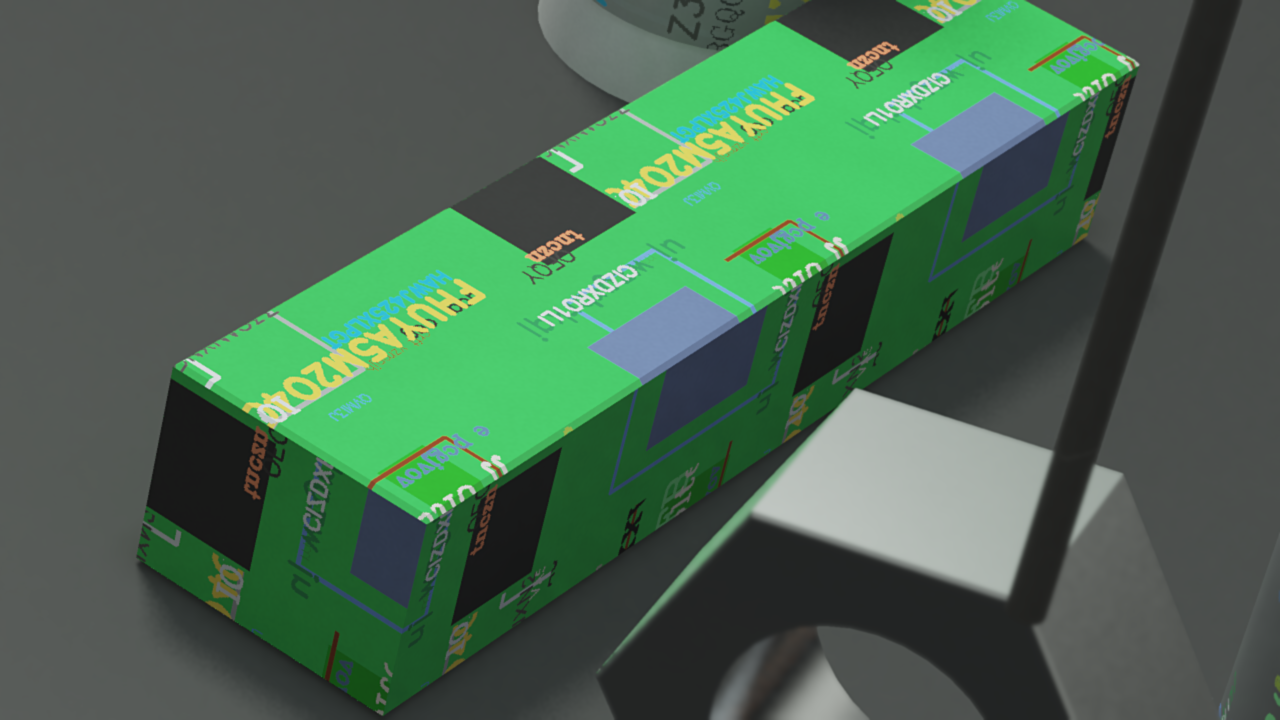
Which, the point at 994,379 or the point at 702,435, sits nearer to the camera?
the point at 702,435

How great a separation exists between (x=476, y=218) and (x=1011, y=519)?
427 mm

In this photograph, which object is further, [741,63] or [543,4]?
[543,4]

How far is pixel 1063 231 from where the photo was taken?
91.0cm

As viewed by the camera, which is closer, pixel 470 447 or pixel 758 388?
pixel 470 447

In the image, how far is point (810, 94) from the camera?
0.869 meters

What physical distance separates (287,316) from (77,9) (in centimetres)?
14.6

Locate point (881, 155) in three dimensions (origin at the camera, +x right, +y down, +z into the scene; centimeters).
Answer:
(3.9, -3.3, 85.8)

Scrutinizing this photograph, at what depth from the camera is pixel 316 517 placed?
0.767 m

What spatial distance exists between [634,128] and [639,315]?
0.173 ft

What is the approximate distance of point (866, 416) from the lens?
0.407 meters

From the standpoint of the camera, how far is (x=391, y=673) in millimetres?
770

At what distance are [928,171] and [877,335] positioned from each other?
0.028 m

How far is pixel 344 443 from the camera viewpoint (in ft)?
2.508

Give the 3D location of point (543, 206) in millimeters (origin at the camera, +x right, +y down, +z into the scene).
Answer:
(-15, -24, 826)

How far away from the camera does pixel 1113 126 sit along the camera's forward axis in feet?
2.969

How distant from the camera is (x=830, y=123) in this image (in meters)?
0.863
